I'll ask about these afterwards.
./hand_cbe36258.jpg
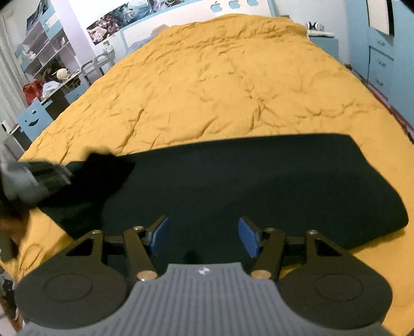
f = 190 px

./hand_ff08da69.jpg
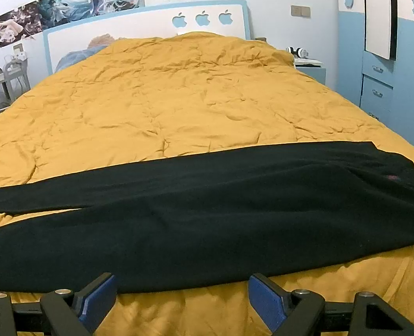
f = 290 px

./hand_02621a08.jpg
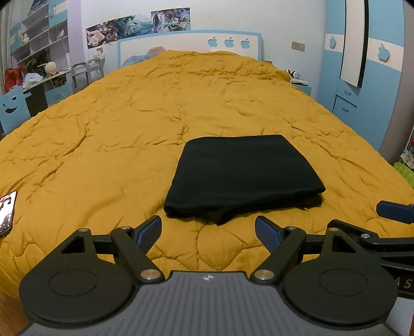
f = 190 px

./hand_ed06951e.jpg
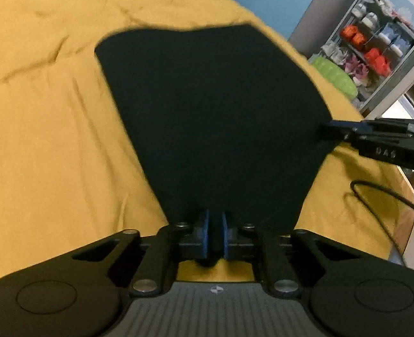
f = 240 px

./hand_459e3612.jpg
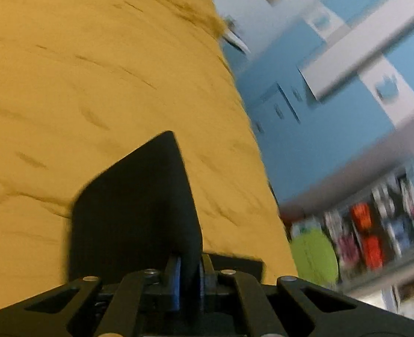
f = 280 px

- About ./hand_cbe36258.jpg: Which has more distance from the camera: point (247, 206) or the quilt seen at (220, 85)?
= quilt seen at (220, 85)
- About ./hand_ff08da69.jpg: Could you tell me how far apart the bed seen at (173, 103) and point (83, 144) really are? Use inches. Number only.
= 13.1
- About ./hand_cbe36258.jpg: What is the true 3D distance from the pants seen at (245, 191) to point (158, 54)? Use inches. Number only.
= 56.0
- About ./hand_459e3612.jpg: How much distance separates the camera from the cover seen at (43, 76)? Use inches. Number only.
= 13.9
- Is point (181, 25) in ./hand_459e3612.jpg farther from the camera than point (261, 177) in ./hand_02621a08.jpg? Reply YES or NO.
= YES.
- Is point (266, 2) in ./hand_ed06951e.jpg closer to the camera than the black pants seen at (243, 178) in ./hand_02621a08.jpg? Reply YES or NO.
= NO.
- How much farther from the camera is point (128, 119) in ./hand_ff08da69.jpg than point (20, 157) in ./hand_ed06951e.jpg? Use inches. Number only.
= 26.2
